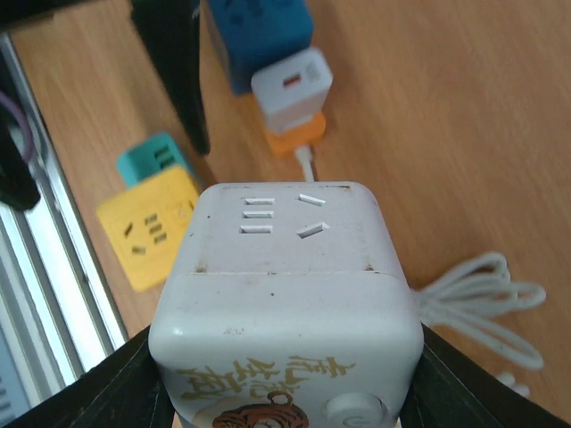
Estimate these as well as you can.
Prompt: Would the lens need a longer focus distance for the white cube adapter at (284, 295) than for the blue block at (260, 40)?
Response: No

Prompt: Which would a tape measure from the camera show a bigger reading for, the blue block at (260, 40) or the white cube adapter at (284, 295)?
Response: The blue block

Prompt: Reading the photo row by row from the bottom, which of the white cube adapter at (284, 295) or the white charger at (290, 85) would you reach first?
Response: The white cube adapter

